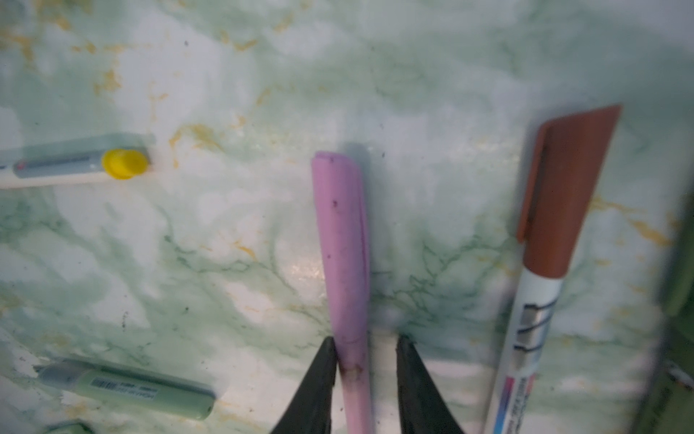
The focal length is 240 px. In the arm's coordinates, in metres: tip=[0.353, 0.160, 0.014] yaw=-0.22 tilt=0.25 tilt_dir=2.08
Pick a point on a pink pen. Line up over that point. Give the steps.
Pink pen: at (345, 279)
Spot straight below the gripper: (361, 350)
Offset right in the image ~ -0.004 m
Offset up in the image ~ 0.035 m
Image right, in the arm's axes = (cos(yaw), sin(yaw)) = (cos(-0.22), sin(-0.22)) = (0.976, -0.218)
Image up, in the arm's axes = (-sin(yaw), cos(yaw)) = (0.218, 0.976)
Move = offset right * image right + offset up * image up = -0.004 * (0.976, -0.218) + 0.035 * (0.218, 0.976) = (0.004, 0.035) m
Target = tip + move = (0.353, 0.160) + (0.004, 0.035) = (0.357, 0.195) m
Distance to move = sqrt(0.004**2 + 0.035**2) = 0.035 m
Lined up already (within 0.02 m)? 0.035 >= 0.02, so no
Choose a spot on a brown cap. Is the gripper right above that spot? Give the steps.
Brown cap: at (572, 142)
Spot straight below the gripper: (361, 350)
Offset right in the image ~ 0.052 m
Offset up in the image ~ 0.074 m
Image right, in the arm's axes = (cos(yaw), sin(yaw)) = (cos(-0.22), sin(-0.22)) = (0.976, -0.218)
Image up, in the arm's axes = (-sin(yaw), cos(yaw)) = (0.218, 0.976)
Move = offset right * image right + offset up * image up = 0.052 * (0.976, -0.218) + 0.074 * (0.218, 0.976) = (0.067, 0.061) m
Target = tip + move = (0.353, 0.160) + (0.067, 0.061) = (0.420, 0.221) m
Distance to move = sqrt(0.067**2 + 0.061**2) = 0.091 m
Lined up (within 0.02 m)? 0.091 >= 0.02, so no
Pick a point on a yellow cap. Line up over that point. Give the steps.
Yellow cap: at (124, 163)
Spot straight below the gripper: (361, 350)
Offset right in the image ~ -0.083 m
Offset up in the image ~ 0.067 m
Image right, in the arm's axes = (cos(yaw), sin(yaw)) = (cos(-0.22), sin(-0.22)) = (0.976, -0.218)
Image up, in the arm's axes = (-sin(yaw), cos(yaw)) = (0.218, 0.976)
Move = offset right * image right + offset up * image up = -0.083 * (0.976, -0.218) + 0.067 * (0.218, 0.976) = (-0.066, 0.083) m
Target = tip + move = (0.353, 0.160) + (-0.066, 0.083) = (0.287, 0.243) m
Distance to move = sqrt((-0.066)**2 + 0.083**2) = 0.106 m
Lined up already (within 0.02 m)? 0.106 >= 0.02, so no
